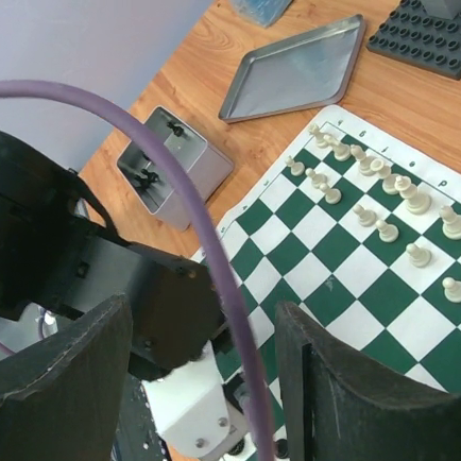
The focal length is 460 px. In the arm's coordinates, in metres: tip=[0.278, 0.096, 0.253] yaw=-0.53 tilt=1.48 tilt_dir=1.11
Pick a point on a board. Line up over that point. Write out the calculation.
Board: pixel (316, 260)
Where the gripper would land: (430, 430)
Error right in the image ≈ -0.067 m
Error up in the image ≈ 0.161 m
Image right, in the arm's axes = (cos(yaw), sin(yaw)) = (cos(-0.53), sin(-0.53)) = (0.863, -0.506)
Image up, in the arm's axes = (-sin(yaw), cos(yaw)) = (0.506, 0.863)
Move = error right × image right + error up × image up = -0.067 × (0.863, -0.506) + 0.161 × (0.506, 0.863) = (0.024, 0.173) m
New position = tip + move = (0.278, 0.096) + (0.024, 0.173) = (0.302, 0.269) m
Distance to move = √(0.024² + 0.173²) = 0.175 m
Already lined up (within 0.02 m)? 0.175 ≥ 0.02, so no
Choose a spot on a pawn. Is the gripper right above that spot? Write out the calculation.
Pawn: pixel (388, 233)
Where the gripper would land: (430, 430)
Error right in the image ≈ 0.006 m, ignoring height (the point only appears left of the landing spot because of the viewpoint)
Error up in the image ≈ 0.155 m
Image right, in the arm's axes = (cos(yaw), sin(yaw)) = (cos(-0.53), sin(-0.53)) = (0.863, -0.506)
Image up, in the arm's axes = (-sin(yaw), cos(yaw)) = (0.506, 0.863)
Move = error right × image right + error up × image up = 0.006 × (0.863, -0.506) + 0.155 × (0.506, 0.863) = (0.084, 0.131) m
New position = tip + move = (0.278, 0.096) + (0.084, 0.131) = (0.362, 0.227) m
Distance to move = √(0.084² + 0.131²) = 0.156 m
Lined up (within 0.02 m)? 0.156 ≥ 0.02, so no
